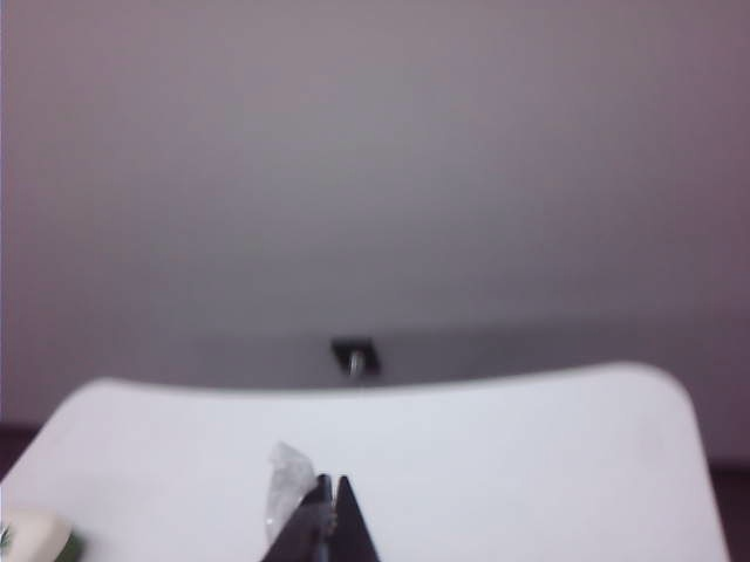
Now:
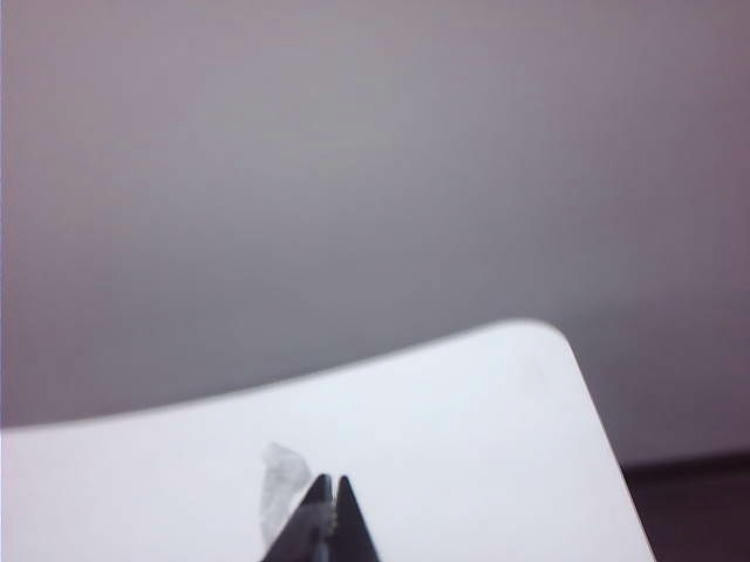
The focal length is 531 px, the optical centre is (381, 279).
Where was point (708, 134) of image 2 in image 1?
out of view
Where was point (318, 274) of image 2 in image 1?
[427, 240]
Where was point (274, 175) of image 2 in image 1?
[397, 143]
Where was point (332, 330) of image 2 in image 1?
[433, 292]
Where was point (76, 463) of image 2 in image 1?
[215, 421]
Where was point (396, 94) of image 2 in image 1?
[541, 71]
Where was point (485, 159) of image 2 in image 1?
[628, 147]
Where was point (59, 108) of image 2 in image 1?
[193, 62]
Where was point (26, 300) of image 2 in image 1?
[154, 232]
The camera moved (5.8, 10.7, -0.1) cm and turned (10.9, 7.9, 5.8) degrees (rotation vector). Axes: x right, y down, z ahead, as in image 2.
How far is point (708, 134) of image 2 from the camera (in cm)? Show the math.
Match in image 1: out of view, so can't triangulate
Depth by eye ≈ 70.6 cm
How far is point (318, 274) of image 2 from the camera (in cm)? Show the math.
Match in image 1: (427, 240)
Lens distortion: small
With the camera's turn undone = (427, 240) rotated by (-10.9, -7.9, -5.8) degrees = (355, 341)
Disparity in y = 341 - 274 = 67 px
Pixels from centre = 341 - 279 = 62 px
Depth = (focal length × move down - pixels from centre × move ahead) / disparity = (531 × 10.7 - 62 × (-0.1)) / 67 = (5681.7 - (-6.2)) / 67 = 5687.9 / 67 = 84.9 cm
